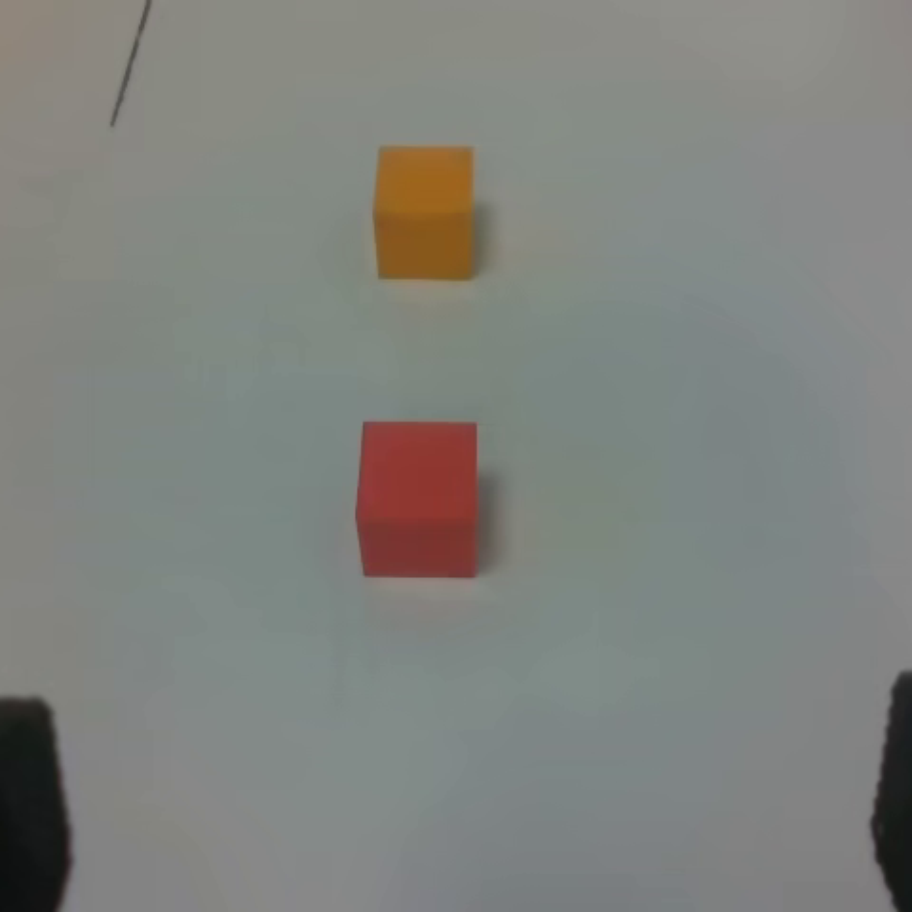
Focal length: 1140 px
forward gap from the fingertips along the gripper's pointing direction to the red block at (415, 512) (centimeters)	25.1
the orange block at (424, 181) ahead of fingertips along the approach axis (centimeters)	39.4
